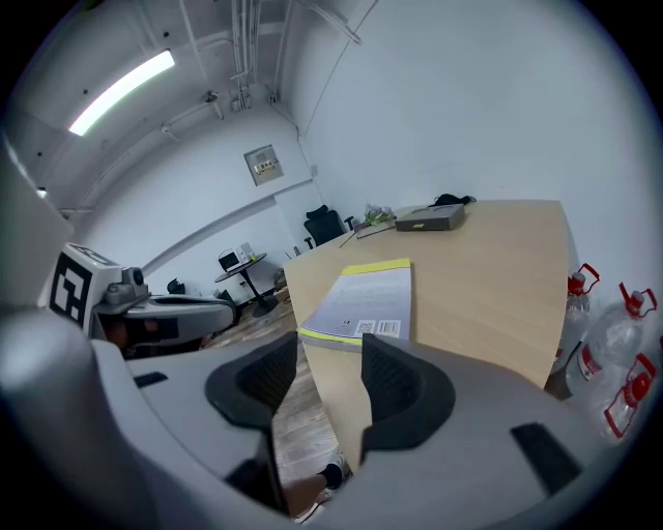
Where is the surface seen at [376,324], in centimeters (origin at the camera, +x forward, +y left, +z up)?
(22.8, -7.1, -10.1)

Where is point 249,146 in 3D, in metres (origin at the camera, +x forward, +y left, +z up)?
(1.911, 1.246, 1.729)

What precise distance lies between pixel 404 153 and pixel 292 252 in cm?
204.7

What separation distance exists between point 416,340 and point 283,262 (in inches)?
96.53

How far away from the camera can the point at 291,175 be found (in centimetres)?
221.8

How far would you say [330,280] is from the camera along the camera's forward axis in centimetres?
47.6

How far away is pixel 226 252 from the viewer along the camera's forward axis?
1.957 meters

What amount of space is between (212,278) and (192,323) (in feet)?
8.859

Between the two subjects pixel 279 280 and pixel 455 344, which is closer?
pixel 455 344

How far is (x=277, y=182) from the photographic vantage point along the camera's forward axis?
217.3 cm

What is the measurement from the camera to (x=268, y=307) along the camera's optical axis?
2069mm

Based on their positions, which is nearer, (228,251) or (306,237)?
(228,251)

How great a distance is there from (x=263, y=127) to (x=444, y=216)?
281.6 cm

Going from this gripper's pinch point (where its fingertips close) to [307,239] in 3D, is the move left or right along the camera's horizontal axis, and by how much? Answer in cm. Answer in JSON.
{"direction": "left", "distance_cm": 28.6}

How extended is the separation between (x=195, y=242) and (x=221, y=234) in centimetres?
45.3

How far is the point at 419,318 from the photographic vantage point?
218mm

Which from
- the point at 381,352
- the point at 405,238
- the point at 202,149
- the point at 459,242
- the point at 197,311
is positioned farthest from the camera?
the point at 202,149

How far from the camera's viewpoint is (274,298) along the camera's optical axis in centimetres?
225.4

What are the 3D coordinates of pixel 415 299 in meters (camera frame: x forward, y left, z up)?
(0.257, -0.152, -0.071)

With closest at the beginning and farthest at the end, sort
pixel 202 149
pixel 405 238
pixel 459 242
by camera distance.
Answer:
pixel 459 242 < pixel 405 238 < pixel 202 149

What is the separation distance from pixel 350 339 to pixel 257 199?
2439 mm

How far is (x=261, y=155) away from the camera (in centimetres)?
201.2

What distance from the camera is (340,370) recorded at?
196 mm

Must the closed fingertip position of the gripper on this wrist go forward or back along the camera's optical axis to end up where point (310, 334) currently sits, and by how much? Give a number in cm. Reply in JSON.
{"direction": "forward", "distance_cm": 15.7}

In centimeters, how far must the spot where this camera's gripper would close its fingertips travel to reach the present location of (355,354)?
14.4

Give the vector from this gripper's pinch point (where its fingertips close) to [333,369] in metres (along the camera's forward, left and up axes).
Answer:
(0.095, -0.010, -0.107)

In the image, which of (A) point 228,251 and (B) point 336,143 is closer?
(B) point 336,143
